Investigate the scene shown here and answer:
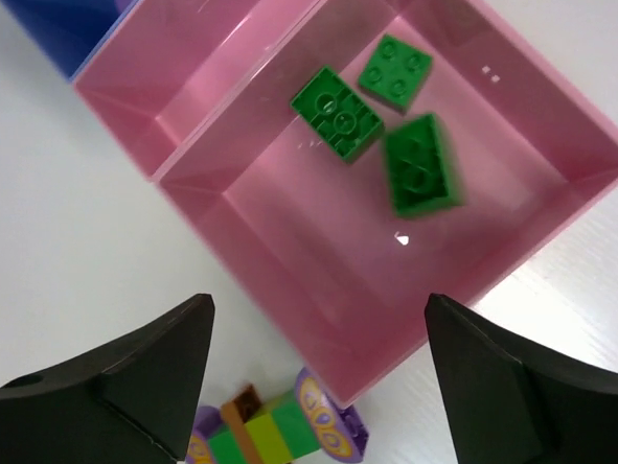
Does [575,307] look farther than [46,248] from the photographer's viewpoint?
No

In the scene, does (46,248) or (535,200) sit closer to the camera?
(535,200)

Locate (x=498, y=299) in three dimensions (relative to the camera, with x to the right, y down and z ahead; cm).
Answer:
(11.2, 4.0, 23.7)

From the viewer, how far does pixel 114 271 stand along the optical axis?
30.9cm

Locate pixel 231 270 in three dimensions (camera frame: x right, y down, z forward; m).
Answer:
(-0.038, 0.019, 0.206)

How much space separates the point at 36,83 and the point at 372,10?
0.266 meters

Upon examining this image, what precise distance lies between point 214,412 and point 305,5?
27.7 centimetres

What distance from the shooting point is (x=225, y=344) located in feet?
0.936

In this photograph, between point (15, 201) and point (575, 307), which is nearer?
point (575, 307)

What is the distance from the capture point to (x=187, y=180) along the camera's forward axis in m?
0.233

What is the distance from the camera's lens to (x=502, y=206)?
234 millimetres

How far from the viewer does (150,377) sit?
0.316 feet

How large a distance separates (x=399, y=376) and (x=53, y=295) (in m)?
0.269

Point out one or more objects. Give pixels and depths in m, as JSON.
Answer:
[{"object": "multicolour strip", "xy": [272, 437], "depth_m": 0.244}, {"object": "wider pink bin", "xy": [267, 271], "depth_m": 0.243}]

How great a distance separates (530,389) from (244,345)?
23.0cm

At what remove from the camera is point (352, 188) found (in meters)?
0.258

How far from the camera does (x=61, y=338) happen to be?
32.3 centimetres

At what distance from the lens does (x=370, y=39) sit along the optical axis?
0.805 feet
